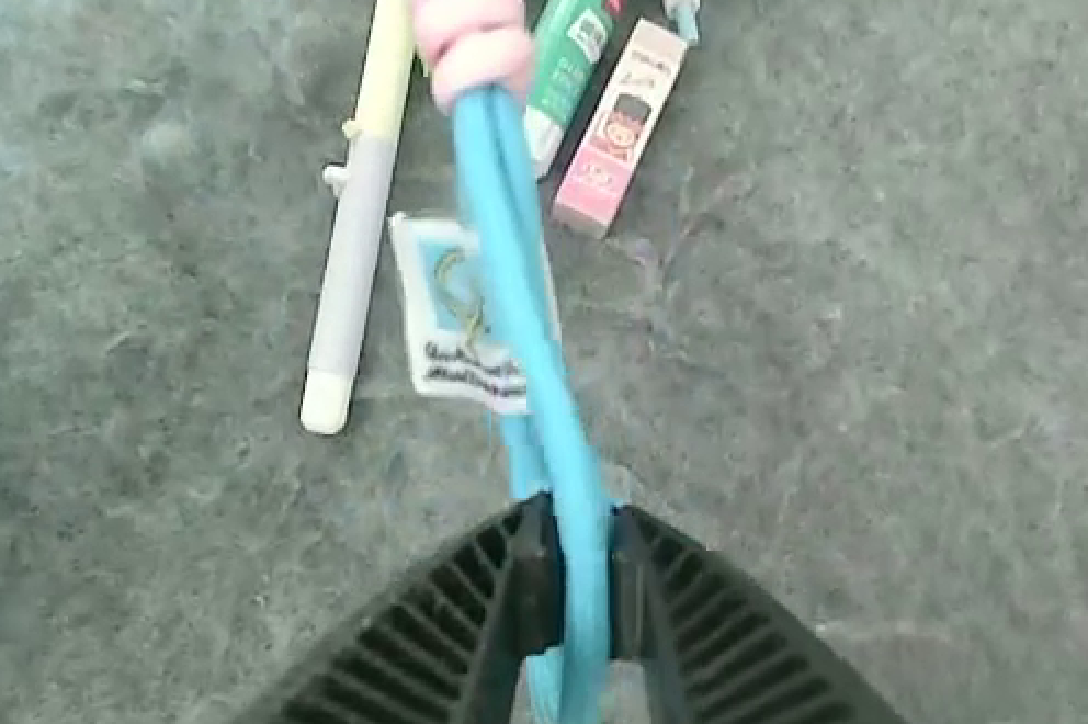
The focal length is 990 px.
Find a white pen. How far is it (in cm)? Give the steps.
Location: (356, 178)
Edge pixels: (333, 187), (387, 197)
Span in pixels = sqrt((387 - 333)^2 + (197 - 187)^2) = 55 px
True span: about 1.5 cm
Distance from the camera = focal length * true span / span in pixels = 990 * 1.5 / 55 = 27.0 cm
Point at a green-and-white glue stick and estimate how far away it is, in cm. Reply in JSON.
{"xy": [588, 3], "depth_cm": 27.3}
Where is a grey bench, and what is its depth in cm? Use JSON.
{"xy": [1027, 290], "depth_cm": 29.8}
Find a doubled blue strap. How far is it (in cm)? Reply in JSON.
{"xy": [505, 244], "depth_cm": 13.4}
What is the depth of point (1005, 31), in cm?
31.1
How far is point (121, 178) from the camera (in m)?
0.258
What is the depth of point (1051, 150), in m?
0.307
